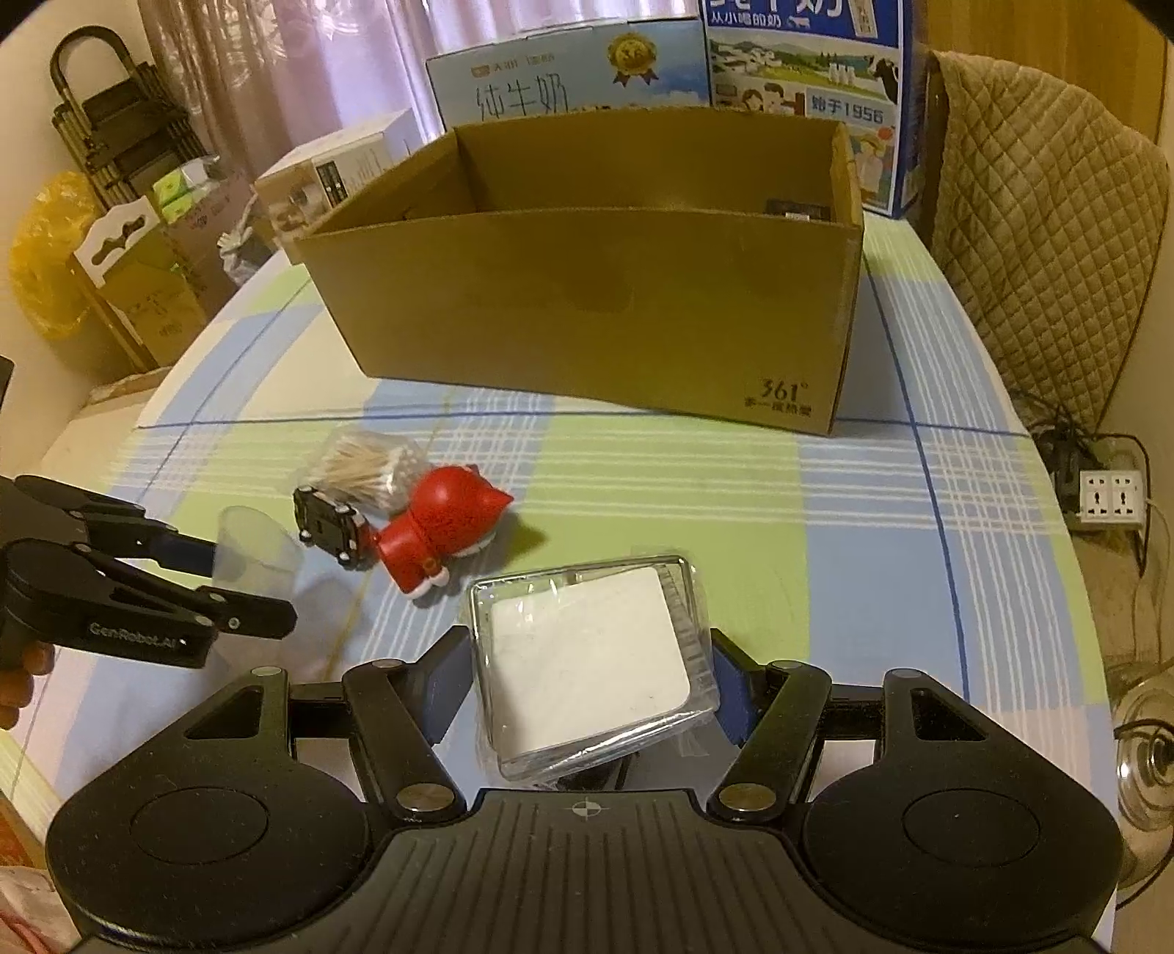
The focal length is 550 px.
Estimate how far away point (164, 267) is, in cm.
85.6
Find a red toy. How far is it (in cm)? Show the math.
Position in the image: (454, 508)
Endpoints: (396, 583), (482, 477)
Size in the image = sqrt((482 - 396)^2 + (583 - 477)^2) = 136 px
Real size: about 6.5 cm
Depth = focal length * real size / size in the image = 550 * 6.5 / 136 = 26.3 cm
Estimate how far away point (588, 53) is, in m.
0.386
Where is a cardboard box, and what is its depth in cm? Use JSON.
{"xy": [605, 256], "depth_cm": 23.8}
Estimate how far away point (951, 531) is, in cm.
23.3
